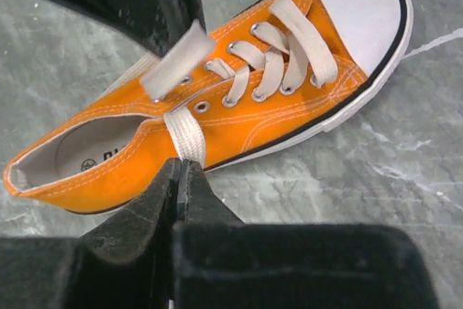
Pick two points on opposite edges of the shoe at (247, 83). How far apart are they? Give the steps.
Actual span ≈ 24.0 cm
Endpoints: (8, 188), (411, 12)
Span in pixels = √((411 − 8)² + (188 − 12)²) = 440 px
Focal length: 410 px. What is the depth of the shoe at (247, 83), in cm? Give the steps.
Distance from the camera = focal length × actual span ÷ span in pixels = 410 × 24.0 ÷ 440 = 22.4 cm
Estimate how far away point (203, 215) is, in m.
0.09
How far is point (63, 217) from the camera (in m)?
0.29
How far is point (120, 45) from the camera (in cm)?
29.8
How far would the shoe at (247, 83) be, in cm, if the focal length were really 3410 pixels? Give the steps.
Distance from the camera = focal length × actual span ÷ span in pixels = 3410 × 24.0 ÷ 440 = 186.0 cm
